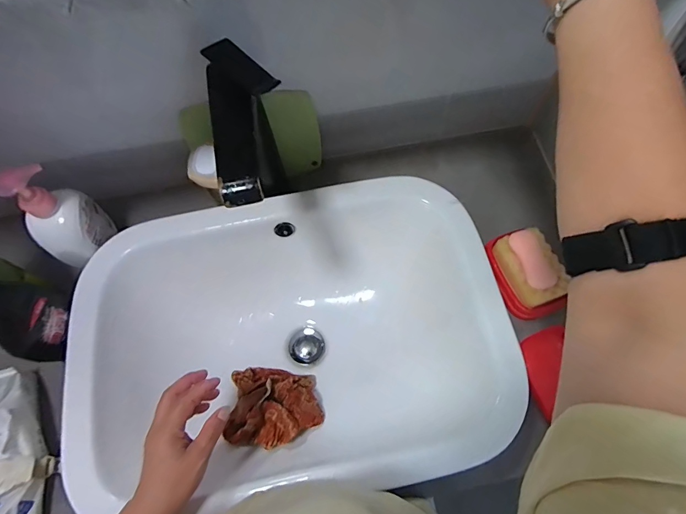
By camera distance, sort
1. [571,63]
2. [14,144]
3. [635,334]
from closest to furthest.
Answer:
1. [635,334]
2. [571,63]
3. [14,144]

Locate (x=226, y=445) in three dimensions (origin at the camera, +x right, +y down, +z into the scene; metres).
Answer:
(-0.157, 0.258, 0.508)

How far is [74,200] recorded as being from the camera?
1.774 ft

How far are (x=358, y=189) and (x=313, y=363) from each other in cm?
28.8

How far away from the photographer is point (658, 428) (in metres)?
0.15

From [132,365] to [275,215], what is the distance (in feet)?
1.01

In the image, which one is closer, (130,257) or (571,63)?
(571,63)

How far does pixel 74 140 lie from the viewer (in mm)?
649

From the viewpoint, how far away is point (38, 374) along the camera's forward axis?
550mm

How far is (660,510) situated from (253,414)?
1.545ft

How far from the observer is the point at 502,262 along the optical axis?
1.814 feet

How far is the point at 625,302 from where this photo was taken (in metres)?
0.20

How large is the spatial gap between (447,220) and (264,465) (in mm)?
420

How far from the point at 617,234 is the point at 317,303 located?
0.48 metres

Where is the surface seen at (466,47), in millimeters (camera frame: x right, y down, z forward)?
(177, -295, 547)

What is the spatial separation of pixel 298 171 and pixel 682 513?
1.977 feet

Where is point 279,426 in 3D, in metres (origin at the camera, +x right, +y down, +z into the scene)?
(-0.083, 0.224, 0.491)

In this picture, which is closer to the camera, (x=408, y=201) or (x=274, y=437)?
(x=274, y=437)

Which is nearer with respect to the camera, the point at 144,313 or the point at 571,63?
the point at 571,63

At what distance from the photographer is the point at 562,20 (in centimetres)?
22.4

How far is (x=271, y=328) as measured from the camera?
63.6 cm

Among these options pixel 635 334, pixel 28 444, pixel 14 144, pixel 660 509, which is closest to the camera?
pixel 660 509

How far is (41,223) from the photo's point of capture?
53.1 centimetres
